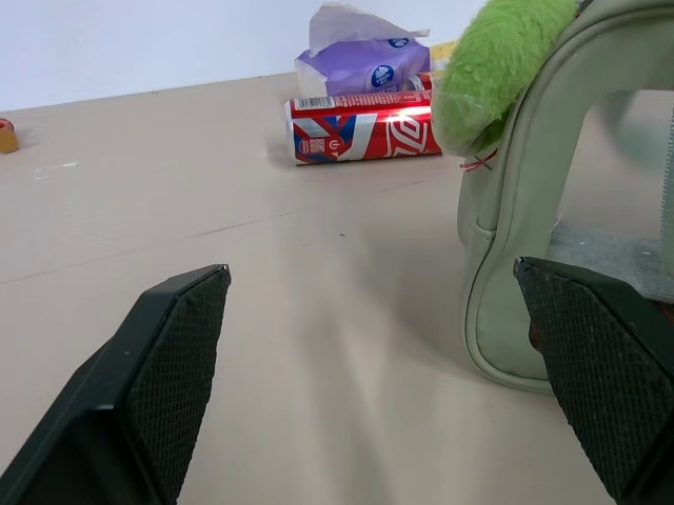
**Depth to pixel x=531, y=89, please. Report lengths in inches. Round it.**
5 inches

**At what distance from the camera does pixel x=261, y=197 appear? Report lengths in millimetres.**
324 millimetres

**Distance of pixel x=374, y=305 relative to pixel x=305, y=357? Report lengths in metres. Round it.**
0.05 metres

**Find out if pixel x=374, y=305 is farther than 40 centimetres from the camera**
no

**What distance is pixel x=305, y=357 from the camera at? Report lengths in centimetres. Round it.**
20 centimetres

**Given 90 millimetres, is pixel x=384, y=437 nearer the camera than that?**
no

